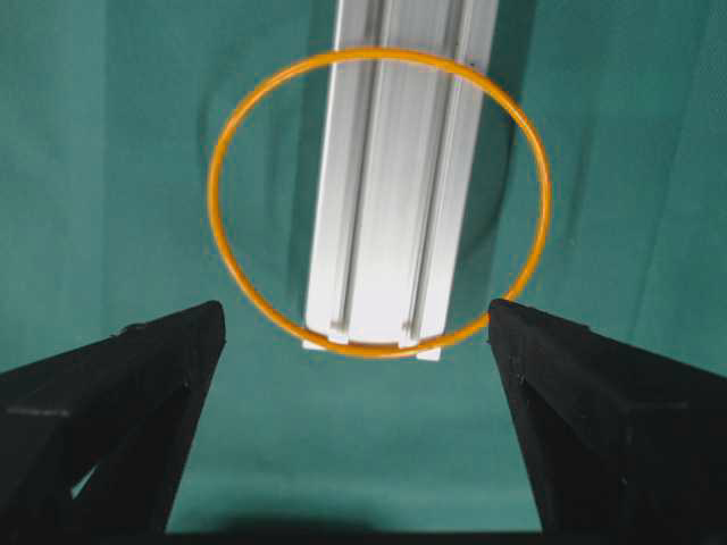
distance from the rubber near column 212, row 193 to the spot at pixel column 410, row 89: 90 mm
estimated depth of the rubber near column 212, row 193: 301 mm
sensor-to-spot at pixel column 362, row 412 distance: 365 mm
